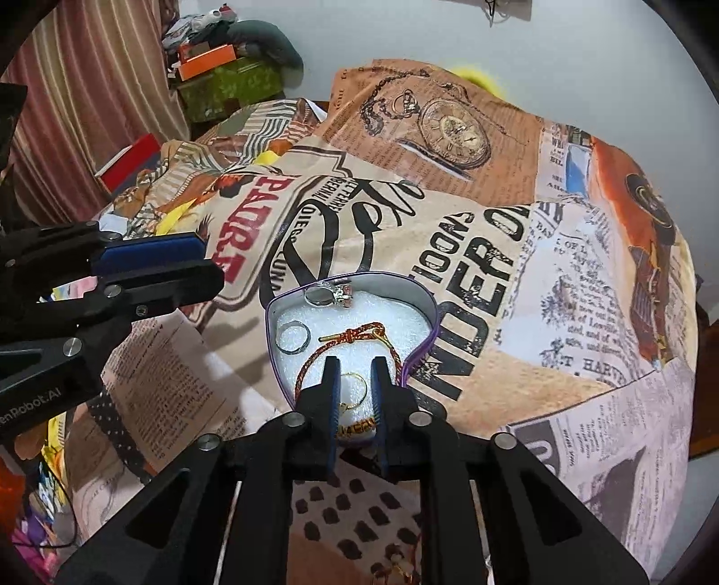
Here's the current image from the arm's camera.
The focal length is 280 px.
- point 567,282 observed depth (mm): 178
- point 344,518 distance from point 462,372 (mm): 111
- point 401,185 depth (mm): 300
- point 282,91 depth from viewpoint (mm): 1301
